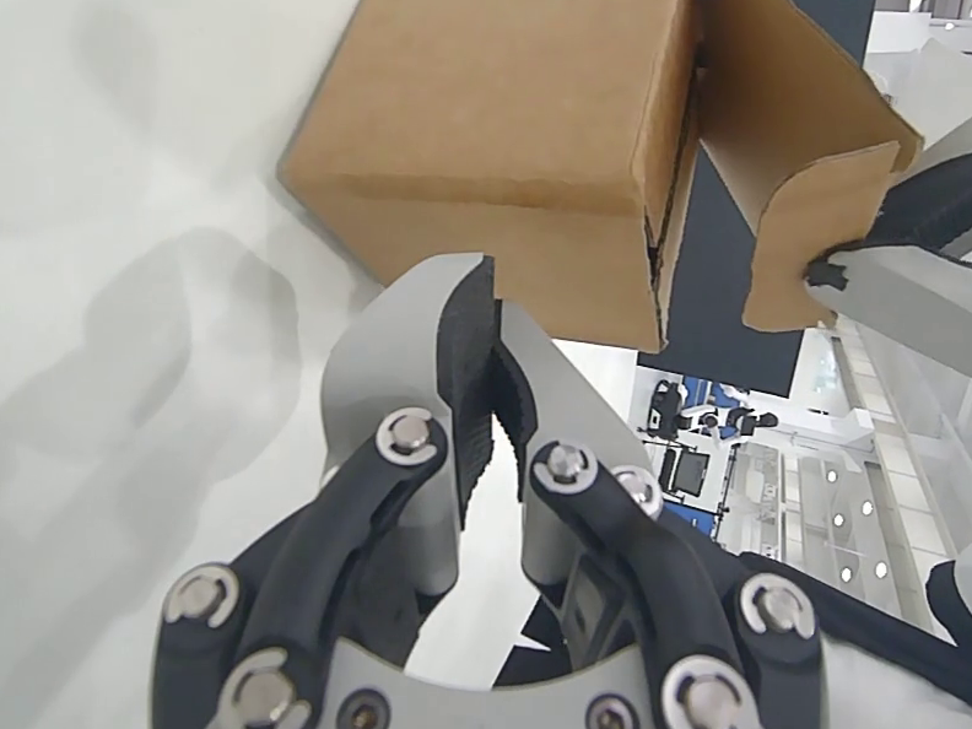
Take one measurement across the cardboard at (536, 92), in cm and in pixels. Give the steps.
Real size: about 13.2 cm
Endpoints: (358, 6), (844, 242)
Size in pixels = sqrt((844 - 358)^2 + (242 - 6)^2) = 540 px
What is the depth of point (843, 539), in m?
5.58
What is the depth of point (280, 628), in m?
0.06
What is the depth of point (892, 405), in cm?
634.8
